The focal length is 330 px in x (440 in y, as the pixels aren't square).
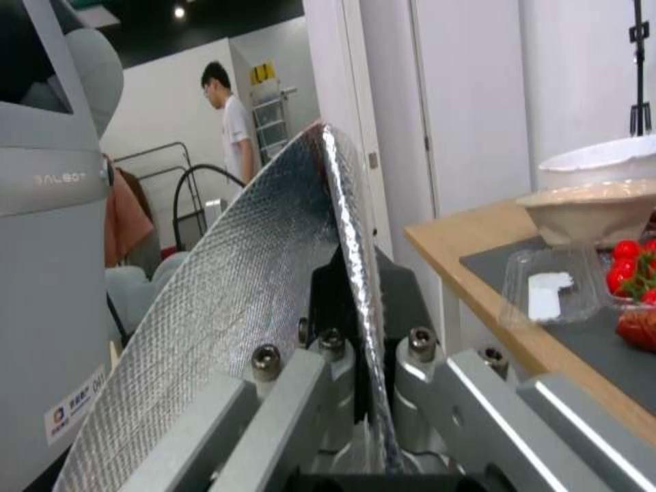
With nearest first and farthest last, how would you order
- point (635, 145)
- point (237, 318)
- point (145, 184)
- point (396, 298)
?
point (396, 298)
point (237, 318)
point (635, 145)
point (145, 184)

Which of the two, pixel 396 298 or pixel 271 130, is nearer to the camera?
pixel 396 298

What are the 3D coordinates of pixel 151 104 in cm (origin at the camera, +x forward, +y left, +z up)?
(311.2, 167.5, 100.8)

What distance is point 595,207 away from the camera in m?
0.484

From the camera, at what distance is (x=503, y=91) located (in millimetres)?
1288

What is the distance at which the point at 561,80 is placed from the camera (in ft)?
3.707

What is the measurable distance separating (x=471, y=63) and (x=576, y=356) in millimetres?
1137

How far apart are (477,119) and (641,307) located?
108.6 centimetres

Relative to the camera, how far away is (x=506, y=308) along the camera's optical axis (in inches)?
17.14

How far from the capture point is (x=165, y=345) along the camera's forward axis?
150 millimetres

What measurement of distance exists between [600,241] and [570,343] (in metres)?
0.228

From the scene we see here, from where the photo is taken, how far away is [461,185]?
1.320 meters

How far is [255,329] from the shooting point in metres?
0.165

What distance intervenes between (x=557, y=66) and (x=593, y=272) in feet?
3.165

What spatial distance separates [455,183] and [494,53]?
393 millimetres

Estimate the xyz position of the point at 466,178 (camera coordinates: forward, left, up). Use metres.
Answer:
(1.318, -0.549, 0.202)

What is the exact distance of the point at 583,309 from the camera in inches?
15.02

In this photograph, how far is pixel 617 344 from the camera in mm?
330

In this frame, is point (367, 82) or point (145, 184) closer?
point (367, 82)

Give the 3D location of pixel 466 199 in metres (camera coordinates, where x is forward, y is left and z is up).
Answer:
(1.336, -0.556, 0.141)

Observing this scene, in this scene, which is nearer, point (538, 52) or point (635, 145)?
point (635, 145)

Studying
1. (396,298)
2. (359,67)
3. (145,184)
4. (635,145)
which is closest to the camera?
(396,298)

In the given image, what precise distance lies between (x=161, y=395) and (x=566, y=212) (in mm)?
583
